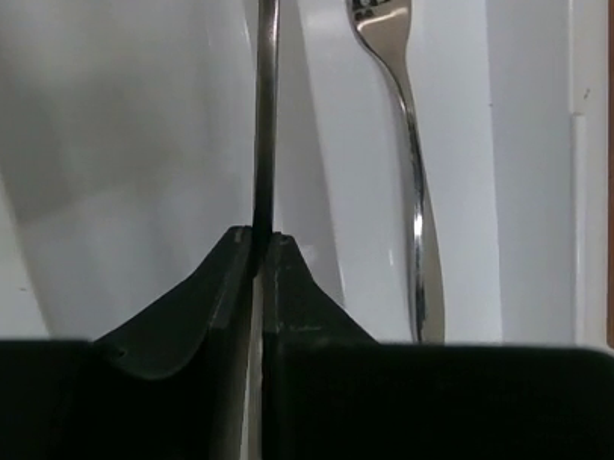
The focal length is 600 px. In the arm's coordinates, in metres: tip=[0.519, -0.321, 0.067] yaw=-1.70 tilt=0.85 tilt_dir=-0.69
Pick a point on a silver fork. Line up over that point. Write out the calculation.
Silver fork: at (393, 40)
Going straight down, the gripper lands at: (196, 212)
Offset right in the image ≈ 0.071 m
Offset up in the image ≈ 0.053 m
Image right, in the arm's axes = (cos(yaw), sin(yaw)) = (cos(-1.70), sin(-1.70)) = (-0.129, -0.992)
Image up, in the arm's axes = (-sin(yaw), cos(yaw)) = (0.992, -0.129)
Move = offset right · image right + offset up · image up = 0.071 · (-0.129, -0.992) + 0.053 · (0.992, -0.129) = (0.043, -0.077) m
New position = tip + move = (0.519, -0.321) + (0.043, -0.077) = (0.562, -0.398) m
Length of the move = √(0.043² + (-0.077)²) = 0.088 m
Already lined up (within 0.02 m)? 0.088 ≥ 0.02, so no
